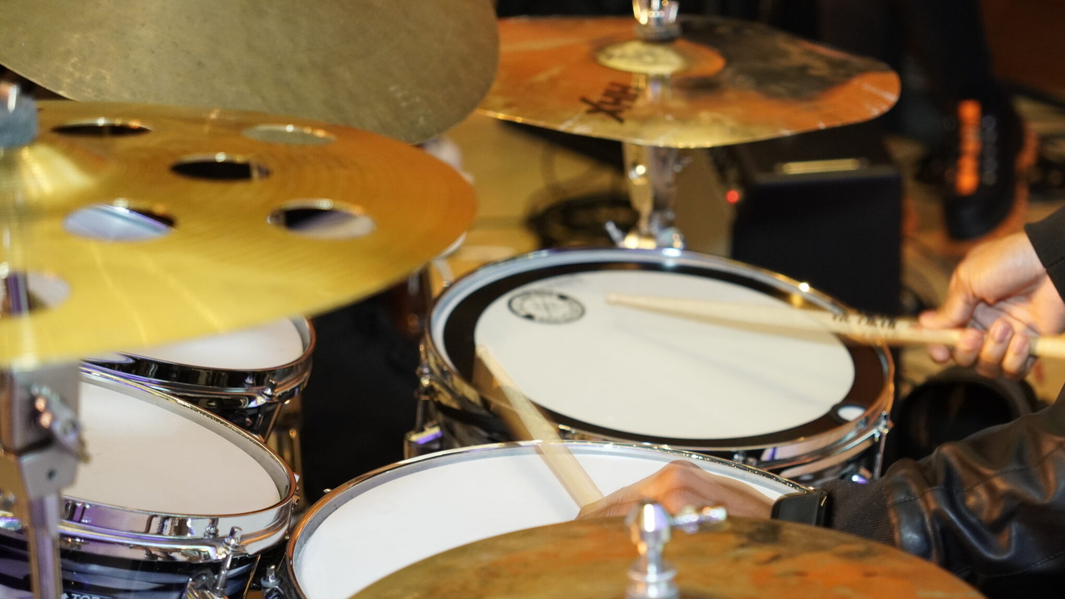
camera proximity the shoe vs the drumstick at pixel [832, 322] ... drumstick
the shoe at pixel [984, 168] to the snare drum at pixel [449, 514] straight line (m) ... 1.60
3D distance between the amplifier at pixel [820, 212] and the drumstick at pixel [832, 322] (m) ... 0.65
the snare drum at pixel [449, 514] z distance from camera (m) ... 1.28
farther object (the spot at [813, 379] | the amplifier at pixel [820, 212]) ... amplifier at pixel [820, 212]
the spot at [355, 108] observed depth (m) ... 1.31
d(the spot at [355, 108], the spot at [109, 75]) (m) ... 0.16
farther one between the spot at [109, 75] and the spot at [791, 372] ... spot at [791, 372]
